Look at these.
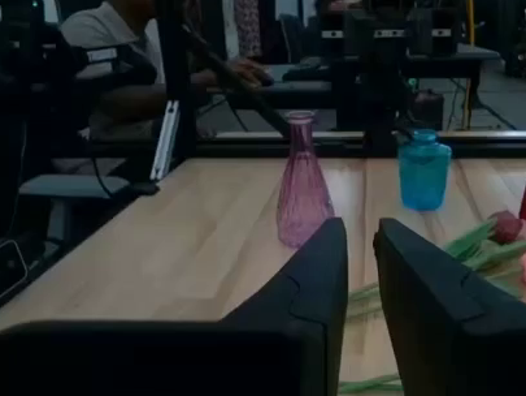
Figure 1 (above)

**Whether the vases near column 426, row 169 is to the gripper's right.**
yes

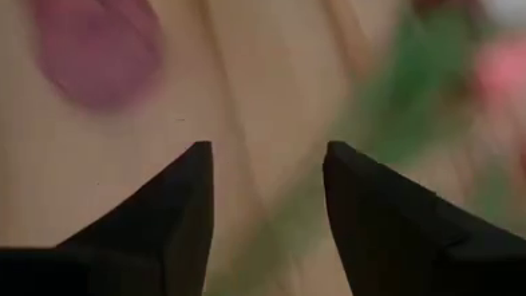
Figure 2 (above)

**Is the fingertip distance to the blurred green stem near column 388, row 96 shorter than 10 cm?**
no

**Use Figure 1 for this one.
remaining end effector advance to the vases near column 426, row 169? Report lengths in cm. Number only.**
38.5

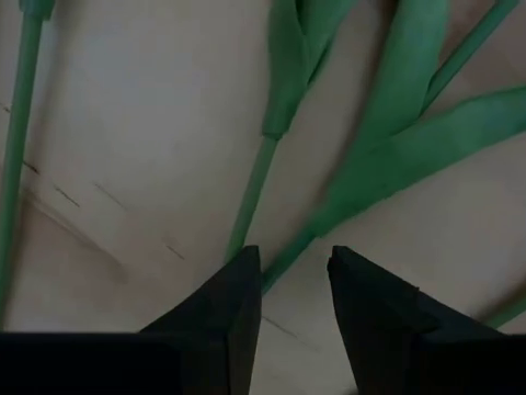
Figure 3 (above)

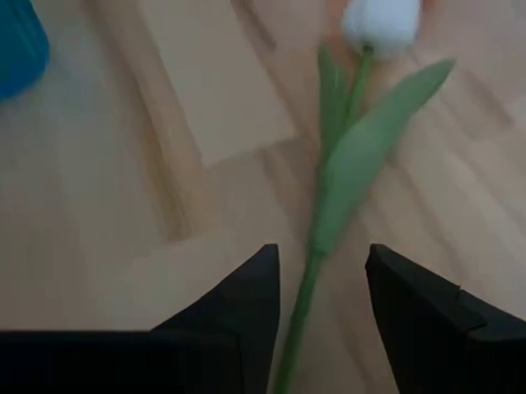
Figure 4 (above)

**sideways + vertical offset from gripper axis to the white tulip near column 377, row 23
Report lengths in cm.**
right 2.6, up 7.3

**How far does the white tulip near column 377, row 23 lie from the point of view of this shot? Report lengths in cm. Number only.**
15.4

